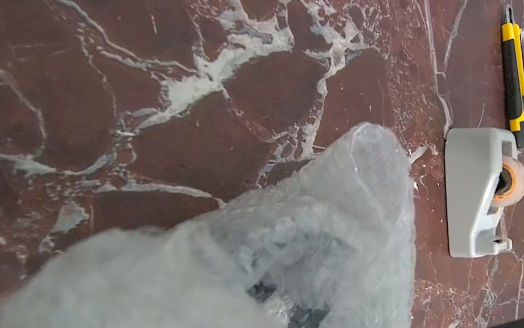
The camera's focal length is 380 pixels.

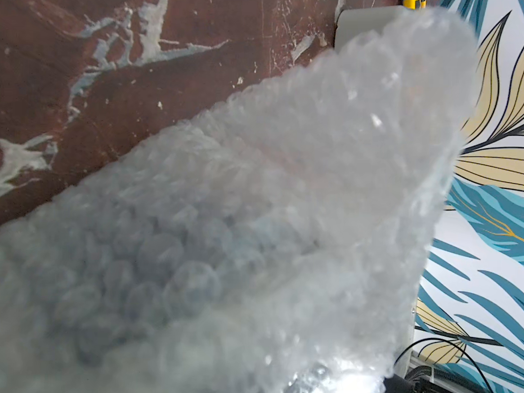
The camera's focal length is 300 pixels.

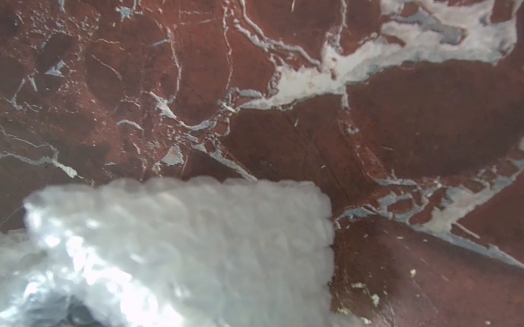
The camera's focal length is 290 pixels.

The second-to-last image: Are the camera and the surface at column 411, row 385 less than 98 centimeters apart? Yes.
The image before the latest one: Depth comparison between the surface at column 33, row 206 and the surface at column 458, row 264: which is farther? The surface at column 458, row 264.
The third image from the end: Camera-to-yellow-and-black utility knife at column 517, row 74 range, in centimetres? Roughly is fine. 41 centimeters.
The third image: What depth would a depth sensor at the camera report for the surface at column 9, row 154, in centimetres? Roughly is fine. 21 centimeters.
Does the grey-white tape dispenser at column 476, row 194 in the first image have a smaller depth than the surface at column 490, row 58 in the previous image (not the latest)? Yes.
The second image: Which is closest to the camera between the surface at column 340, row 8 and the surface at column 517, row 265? The surface at column 340, row 8.
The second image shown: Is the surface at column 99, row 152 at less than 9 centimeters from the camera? No.
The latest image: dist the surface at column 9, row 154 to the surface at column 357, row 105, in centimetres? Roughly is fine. 23 centimeters.
